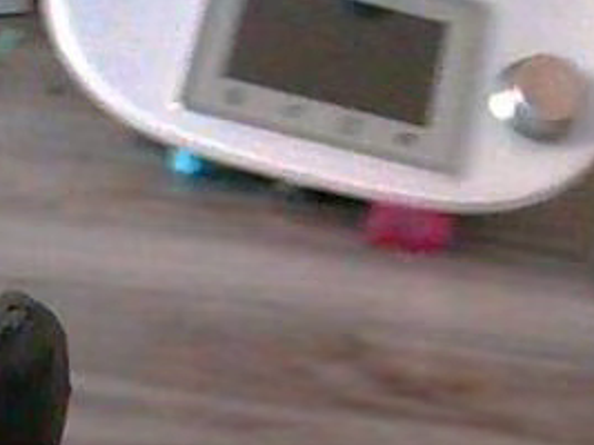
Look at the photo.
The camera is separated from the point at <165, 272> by 31.3 centimeters.
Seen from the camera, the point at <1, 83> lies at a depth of 44.6 centimeters.
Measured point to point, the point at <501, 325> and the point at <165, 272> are 12.7 centimeters apart.
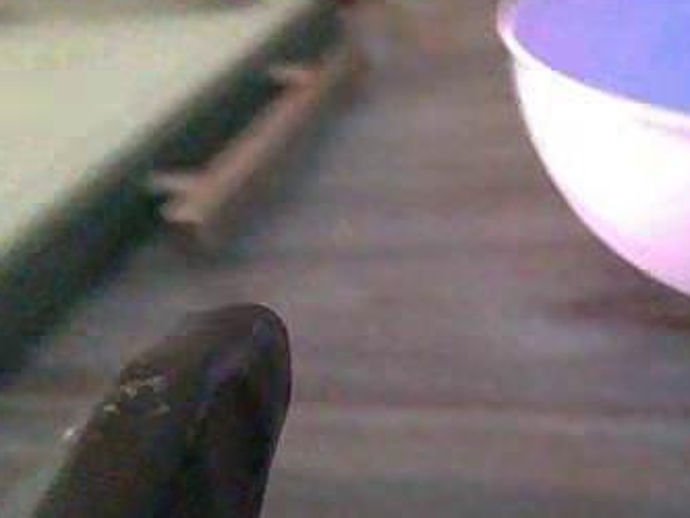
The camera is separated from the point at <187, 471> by 6.9 centimeters.
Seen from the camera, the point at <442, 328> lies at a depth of 20.0 centimeters.
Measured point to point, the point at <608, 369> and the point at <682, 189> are 5.1 centimeters apart.
